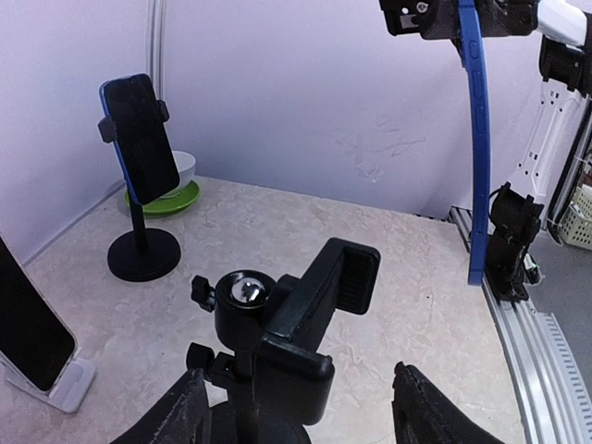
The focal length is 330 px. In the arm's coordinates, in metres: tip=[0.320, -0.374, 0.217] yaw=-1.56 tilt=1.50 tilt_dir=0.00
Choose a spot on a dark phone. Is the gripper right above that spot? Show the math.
Dark phone: pixel (128, 97)
Spot straight below the gripper: (300, 384)
Gap right in the image ≈ -0.190 m
Gap up in the image ≈ 0.283 m
Image right, in the arm's axes = (cos(yaw), sin(yaw)) = (cos(-1.56), sin(-1.56)) = (0.011, -1.000)
Image up, in the arm's axes = (-sin(yaw), cos(yaw)) = (1.000, 0.011)
Move = gap right × image right + gap up × image up = -0.190 × (0.011, -1.000) + 0.283 × (1.000, 0.011) = (0.281, 0.193) m
New position = tip + move = (0.320, -0.374) + (0.281, 0.193) = (0.601, -0.181) m
Length of the move = √(0.281² + 0.193²) = 0.341 m
Lined up (within 0.02 m)? 0.341 ≥ 0.02, so no
